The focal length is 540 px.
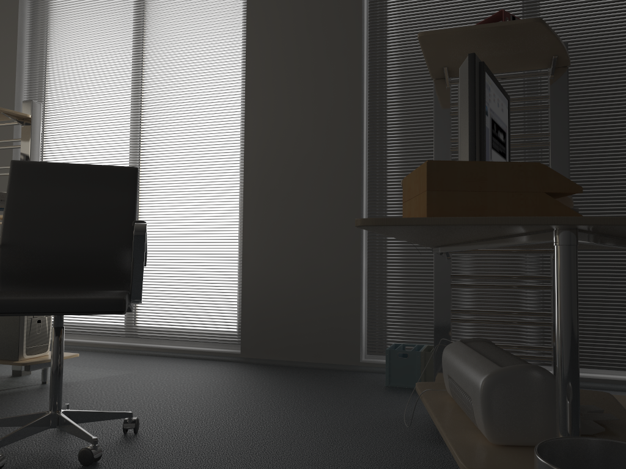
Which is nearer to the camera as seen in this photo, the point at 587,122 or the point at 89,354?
the point at 587,122

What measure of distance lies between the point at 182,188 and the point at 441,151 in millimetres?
2083

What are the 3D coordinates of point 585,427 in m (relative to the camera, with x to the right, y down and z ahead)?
(0.58, 0.42, 1.16)

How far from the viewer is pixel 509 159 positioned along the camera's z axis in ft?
6.74

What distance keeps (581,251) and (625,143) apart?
2.07ft

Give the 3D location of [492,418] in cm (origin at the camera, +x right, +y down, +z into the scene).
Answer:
(36, 37, 109)

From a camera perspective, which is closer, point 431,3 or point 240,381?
point 240,381

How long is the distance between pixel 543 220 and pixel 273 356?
2.73 metres

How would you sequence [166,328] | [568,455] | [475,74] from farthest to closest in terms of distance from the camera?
1. [166,328]
2. [475,74]
3. [568,455]

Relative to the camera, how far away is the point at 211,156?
379 centimetres

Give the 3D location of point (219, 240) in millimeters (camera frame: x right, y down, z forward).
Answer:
(-660, 45, 3839)

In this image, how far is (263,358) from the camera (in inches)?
137

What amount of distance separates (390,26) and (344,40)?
30 centimetres

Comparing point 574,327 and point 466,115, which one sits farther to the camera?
point 466,115

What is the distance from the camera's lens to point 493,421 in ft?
3.57

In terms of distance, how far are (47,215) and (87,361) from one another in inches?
66.6

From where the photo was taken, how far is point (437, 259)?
2.33m

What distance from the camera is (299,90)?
3508 mm

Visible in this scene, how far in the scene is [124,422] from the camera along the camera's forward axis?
2019mm

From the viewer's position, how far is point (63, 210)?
2129 mm

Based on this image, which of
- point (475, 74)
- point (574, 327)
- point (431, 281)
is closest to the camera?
point (574, 327)

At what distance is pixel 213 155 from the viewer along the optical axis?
153 inches

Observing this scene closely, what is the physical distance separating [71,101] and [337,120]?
219 centimetres
